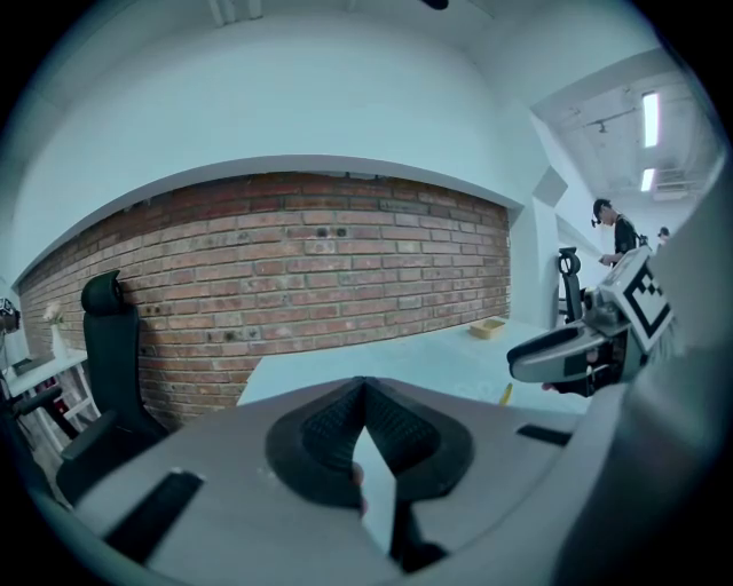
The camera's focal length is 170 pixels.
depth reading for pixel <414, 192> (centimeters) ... 68
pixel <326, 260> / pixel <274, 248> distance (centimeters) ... 19
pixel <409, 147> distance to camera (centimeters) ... 52
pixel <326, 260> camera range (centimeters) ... 61
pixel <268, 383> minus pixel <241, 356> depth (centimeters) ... -14
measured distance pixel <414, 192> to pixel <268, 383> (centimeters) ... 89
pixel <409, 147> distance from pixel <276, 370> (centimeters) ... 90
